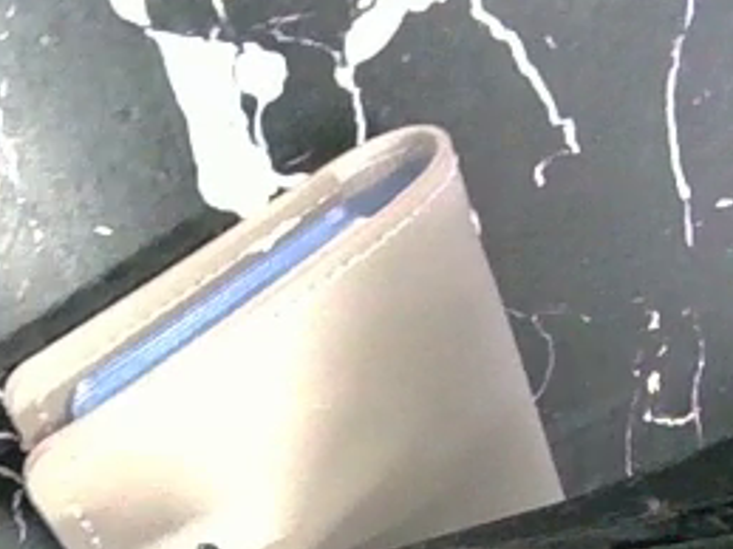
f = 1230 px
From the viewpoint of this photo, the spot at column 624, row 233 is 0.23 meters away.
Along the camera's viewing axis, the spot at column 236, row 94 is 0.17 meters out.
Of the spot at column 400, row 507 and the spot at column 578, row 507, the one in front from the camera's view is the spot at column 578, row 507.
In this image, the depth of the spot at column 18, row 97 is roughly 0.15 meters.
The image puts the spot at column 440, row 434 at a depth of 0.19 meters.
